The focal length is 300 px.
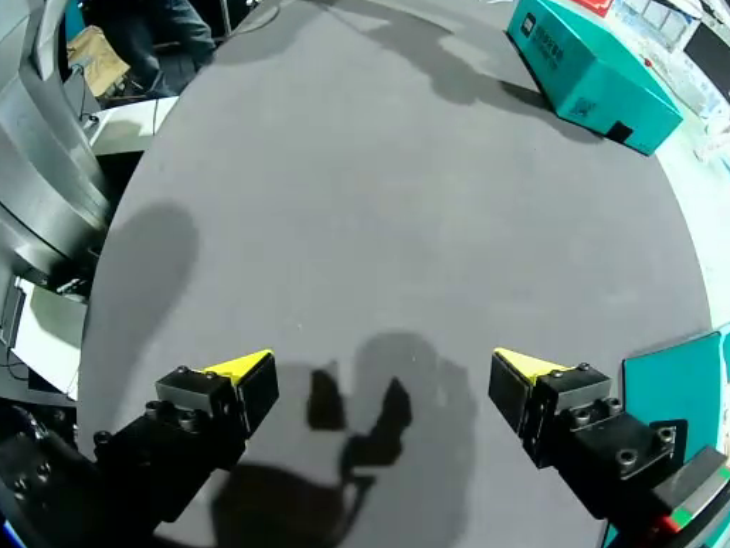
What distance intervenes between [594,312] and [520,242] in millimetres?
125

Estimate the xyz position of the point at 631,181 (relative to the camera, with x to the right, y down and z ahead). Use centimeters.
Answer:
(46.5, -15.0, 35.2)

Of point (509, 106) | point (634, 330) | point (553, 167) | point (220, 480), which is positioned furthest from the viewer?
point (509, 106)

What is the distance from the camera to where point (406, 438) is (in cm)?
22.2

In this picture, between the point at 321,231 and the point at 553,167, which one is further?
the point at 553,167

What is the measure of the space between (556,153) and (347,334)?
1.250 ft

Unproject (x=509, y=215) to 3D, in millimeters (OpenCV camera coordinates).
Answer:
(160, -63, 302)

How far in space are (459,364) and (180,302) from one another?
26.1 cm

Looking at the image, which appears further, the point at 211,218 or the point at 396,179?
the point at 396,179

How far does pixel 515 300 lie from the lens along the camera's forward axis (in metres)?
0.269

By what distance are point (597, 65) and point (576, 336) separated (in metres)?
0.396

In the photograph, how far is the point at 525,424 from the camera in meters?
0.073

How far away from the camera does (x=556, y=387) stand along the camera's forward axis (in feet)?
0.207

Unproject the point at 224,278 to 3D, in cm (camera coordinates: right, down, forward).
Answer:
(-13.0, 0.6, 25.8)

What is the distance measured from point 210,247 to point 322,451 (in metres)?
0.211

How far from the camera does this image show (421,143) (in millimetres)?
329

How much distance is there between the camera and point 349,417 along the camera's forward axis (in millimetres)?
226

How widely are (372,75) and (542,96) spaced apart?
1.022 ft

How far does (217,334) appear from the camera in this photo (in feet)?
0.789

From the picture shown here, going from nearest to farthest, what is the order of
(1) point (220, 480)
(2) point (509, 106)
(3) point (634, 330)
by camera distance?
(1) point (220, 480) < (3) point (634, 330) < (2) point (509, 106)

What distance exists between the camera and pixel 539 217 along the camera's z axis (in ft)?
1.001

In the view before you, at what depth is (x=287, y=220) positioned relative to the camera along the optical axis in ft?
0.926

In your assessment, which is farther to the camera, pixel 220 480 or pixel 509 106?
pixel 509 106
